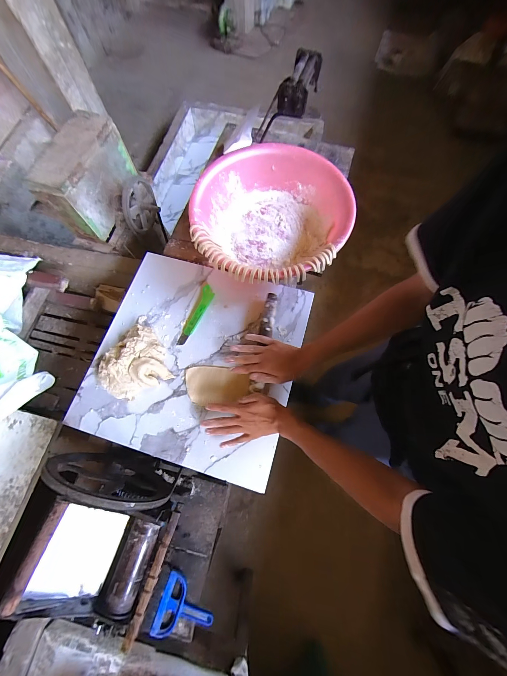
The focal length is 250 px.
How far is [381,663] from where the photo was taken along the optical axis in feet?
3.88

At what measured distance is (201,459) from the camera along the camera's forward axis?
1.810ft

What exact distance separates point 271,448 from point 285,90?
83.3 cm

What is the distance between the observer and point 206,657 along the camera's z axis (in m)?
0.66

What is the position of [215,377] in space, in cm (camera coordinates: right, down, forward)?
(-9.3, 9.7, 60.0)

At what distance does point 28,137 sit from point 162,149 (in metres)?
0.73

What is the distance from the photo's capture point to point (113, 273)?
0.99 metres

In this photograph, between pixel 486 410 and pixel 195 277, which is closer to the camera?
pixel 486 410

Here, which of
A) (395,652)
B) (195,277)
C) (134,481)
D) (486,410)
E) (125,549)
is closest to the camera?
(486,410)

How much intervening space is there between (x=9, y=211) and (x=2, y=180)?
0.14m

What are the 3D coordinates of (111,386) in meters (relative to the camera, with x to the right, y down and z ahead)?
(-0.329, 0.114, 0.577)

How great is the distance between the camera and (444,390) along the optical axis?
1.067ft

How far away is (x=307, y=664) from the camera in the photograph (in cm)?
111.2

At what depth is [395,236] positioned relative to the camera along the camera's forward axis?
1621 millimetres

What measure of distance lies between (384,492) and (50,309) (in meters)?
1.36

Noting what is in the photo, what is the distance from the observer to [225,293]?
0.68 meters

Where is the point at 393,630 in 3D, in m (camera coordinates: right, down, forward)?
(0.727, 1.521, 1.292)

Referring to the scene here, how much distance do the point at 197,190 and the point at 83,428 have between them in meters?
0.66

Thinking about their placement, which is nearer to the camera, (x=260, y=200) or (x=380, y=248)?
(x=260, y=200)

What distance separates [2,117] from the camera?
4.020 feet

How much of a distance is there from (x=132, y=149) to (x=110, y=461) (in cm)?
264.9

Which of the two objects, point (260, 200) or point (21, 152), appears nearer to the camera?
point (260, 200)

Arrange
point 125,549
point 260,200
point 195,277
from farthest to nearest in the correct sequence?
1. point 260,200
2. point 195,277
3. point 125,549
